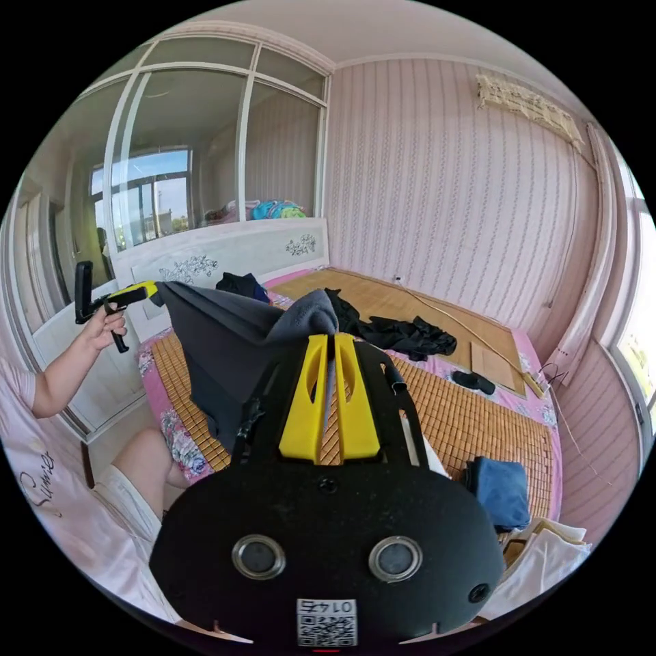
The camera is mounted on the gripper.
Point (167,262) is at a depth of 2.8 ft.
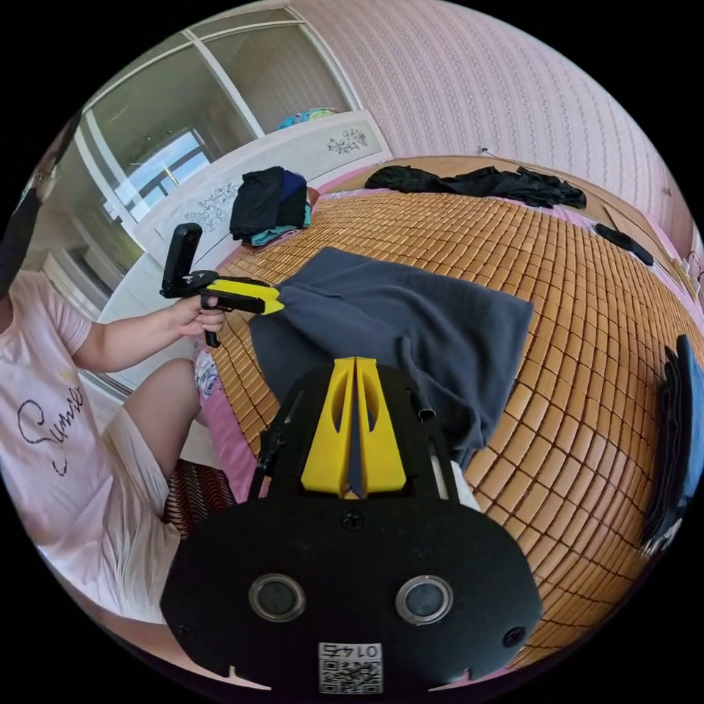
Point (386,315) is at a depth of 0.9 ft.
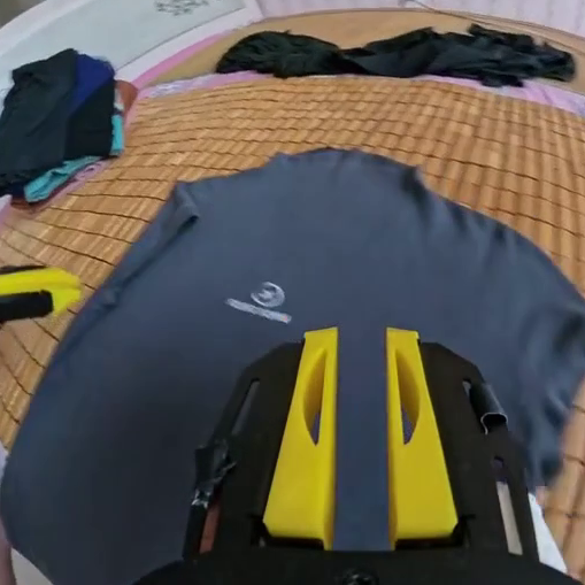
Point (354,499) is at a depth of 0.6 ft.
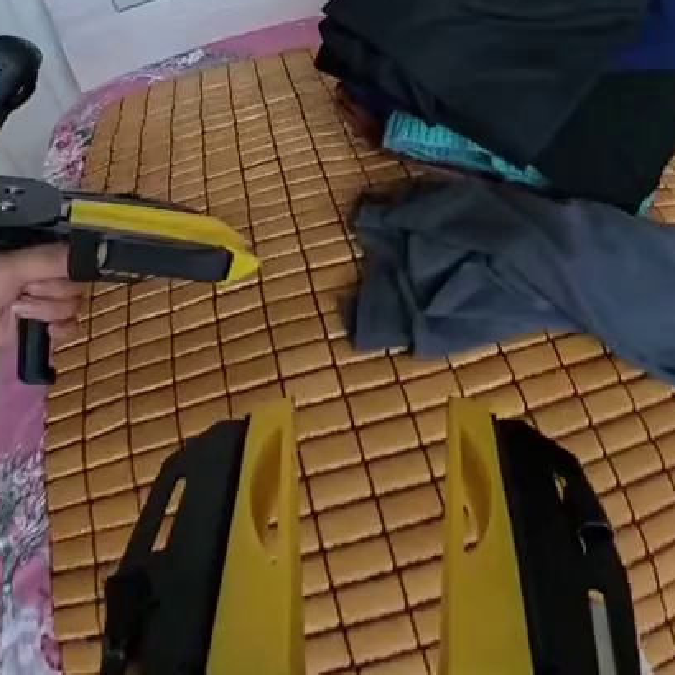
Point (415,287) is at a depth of 1.0 ft.
